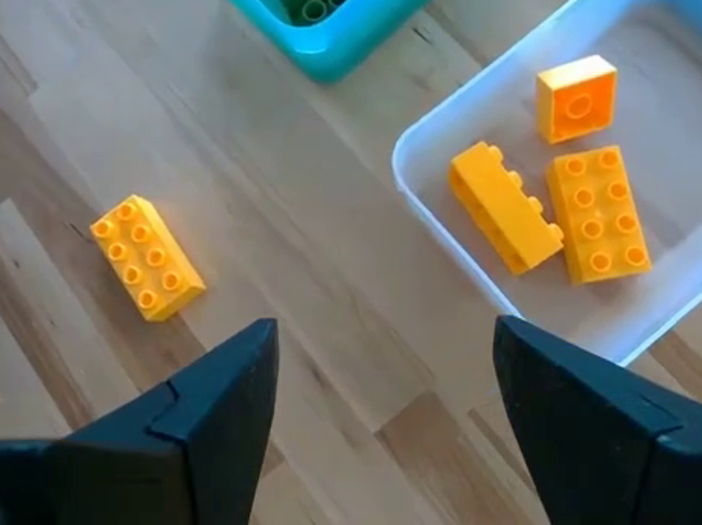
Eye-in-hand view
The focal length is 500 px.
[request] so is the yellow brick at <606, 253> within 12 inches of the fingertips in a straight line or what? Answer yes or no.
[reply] yes
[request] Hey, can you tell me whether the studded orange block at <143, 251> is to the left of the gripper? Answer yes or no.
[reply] yes
